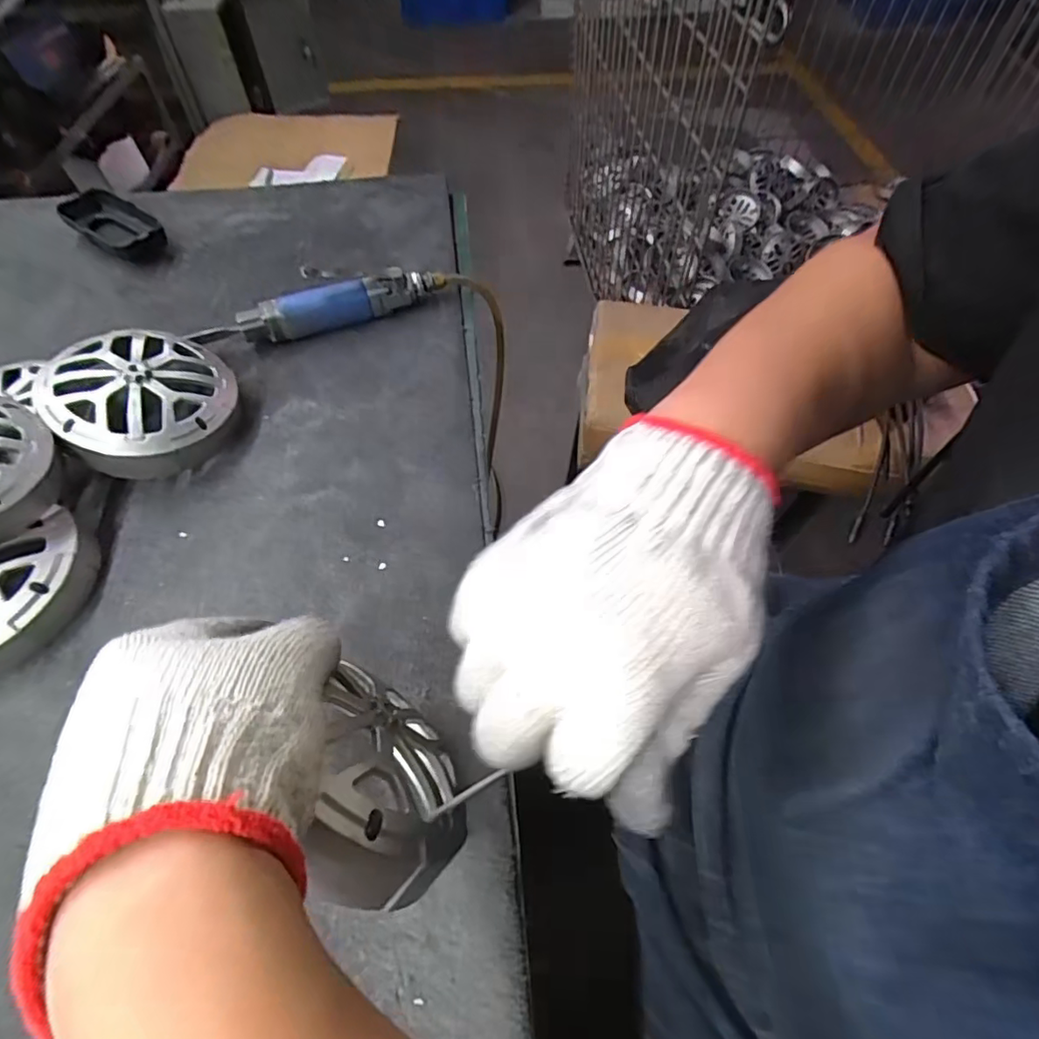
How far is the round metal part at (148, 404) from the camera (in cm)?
40.0
